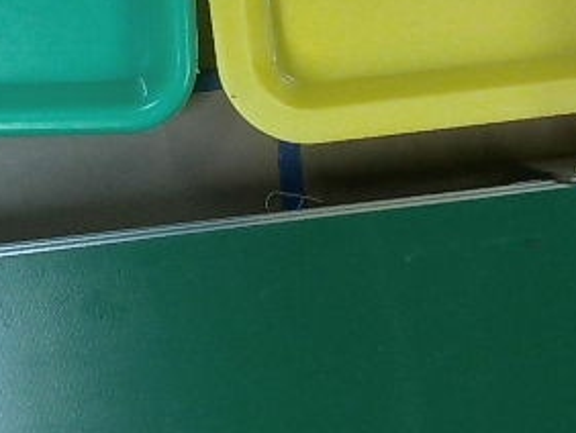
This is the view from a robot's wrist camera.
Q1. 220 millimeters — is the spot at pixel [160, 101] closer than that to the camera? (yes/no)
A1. No.

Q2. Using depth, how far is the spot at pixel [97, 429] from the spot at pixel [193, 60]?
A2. Approx. 152 millimeters.

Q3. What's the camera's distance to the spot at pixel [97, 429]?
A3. Approx. 368 millimeters.

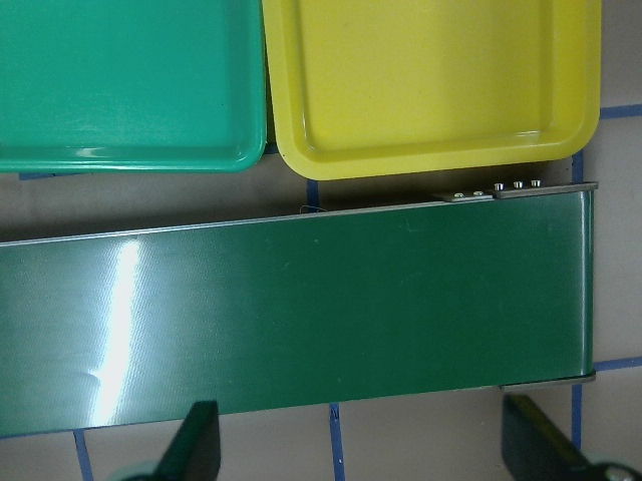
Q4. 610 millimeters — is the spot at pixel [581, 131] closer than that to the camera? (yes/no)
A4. Yes.

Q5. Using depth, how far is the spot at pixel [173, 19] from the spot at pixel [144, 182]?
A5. Approx. 136 millimeters.

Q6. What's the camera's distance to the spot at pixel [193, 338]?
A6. Approx. 362 millimeters.

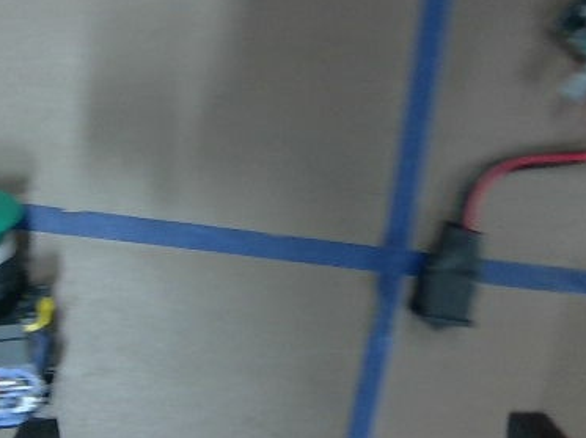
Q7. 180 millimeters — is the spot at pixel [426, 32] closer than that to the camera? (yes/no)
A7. No.

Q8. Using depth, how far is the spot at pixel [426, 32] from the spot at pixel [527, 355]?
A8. Approx. 136 millimeters.

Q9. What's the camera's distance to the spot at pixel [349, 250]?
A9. Approx. 279 millimeters.

